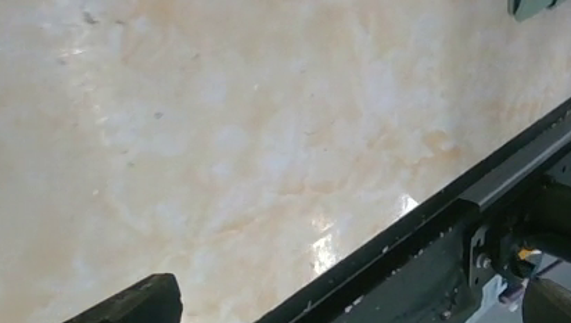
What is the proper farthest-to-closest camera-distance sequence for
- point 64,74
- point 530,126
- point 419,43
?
point 530,126 > point 419,43 > point 64,74

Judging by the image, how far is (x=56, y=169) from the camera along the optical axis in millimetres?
229

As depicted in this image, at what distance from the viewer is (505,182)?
0.478 metres

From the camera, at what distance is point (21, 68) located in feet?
0.693

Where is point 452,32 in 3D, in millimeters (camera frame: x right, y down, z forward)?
(104, -79, 370)

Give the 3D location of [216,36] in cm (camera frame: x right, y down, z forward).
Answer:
(-2.8, -5.1, 25.8)

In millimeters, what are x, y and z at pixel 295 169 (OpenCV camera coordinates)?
(6, 5, 314)

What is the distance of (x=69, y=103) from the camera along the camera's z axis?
0.226 metres

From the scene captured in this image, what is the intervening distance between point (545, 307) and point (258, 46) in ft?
0.603

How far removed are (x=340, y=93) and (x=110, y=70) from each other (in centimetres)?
12.8

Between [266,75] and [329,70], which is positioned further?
[329,70]

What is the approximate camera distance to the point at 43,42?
0.214m

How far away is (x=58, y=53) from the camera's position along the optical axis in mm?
218

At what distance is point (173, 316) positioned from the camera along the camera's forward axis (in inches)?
5.81

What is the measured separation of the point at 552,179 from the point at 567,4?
0.494 ft

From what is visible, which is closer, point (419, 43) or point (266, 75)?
point (266, 75)

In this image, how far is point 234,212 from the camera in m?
0.295

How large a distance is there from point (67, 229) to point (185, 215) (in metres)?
0.053

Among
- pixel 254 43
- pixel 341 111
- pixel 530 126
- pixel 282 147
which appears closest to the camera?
pixel 254 43

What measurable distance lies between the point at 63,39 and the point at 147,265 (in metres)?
0.102

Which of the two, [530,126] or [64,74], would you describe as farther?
[530,126]

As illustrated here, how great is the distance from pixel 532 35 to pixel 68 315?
0.367 m

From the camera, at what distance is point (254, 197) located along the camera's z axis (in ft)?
0.985
